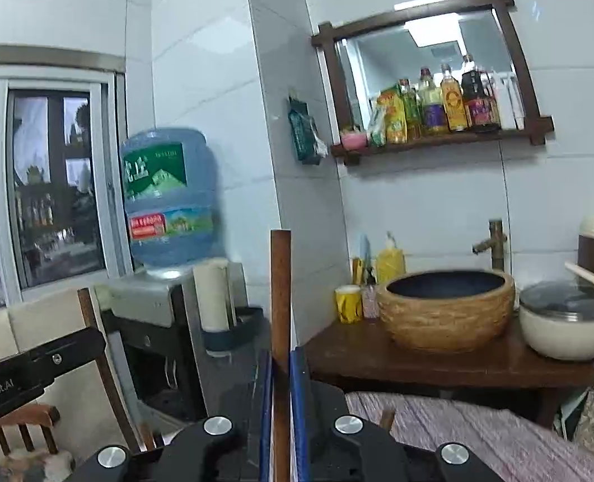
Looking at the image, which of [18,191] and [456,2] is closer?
[18,191]

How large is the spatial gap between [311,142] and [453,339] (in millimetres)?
654

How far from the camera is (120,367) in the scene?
3.055ft

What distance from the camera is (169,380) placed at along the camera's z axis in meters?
0.865

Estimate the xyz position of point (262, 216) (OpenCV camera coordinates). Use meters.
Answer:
(-0.093, -0.069, 0.941)

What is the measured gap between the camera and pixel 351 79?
3.805 feet

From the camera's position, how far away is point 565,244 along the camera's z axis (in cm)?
84.1

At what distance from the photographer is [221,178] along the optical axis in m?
0.999

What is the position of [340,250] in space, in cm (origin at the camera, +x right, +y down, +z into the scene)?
(14.9, 3.1, 119.0)

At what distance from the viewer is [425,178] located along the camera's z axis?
1073 millimetres

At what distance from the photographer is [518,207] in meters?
0.918

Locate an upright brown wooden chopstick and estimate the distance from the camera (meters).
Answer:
(280,301), 0.111 meters

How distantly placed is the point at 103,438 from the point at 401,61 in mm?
1590

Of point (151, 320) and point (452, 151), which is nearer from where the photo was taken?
point (151, 320)

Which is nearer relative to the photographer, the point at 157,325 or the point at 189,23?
the point at 157,325

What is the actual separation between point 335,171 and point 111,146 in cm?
78.6

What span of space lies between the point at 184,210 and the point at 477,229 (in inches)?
34.70

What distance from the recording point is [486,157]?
0.955 meters
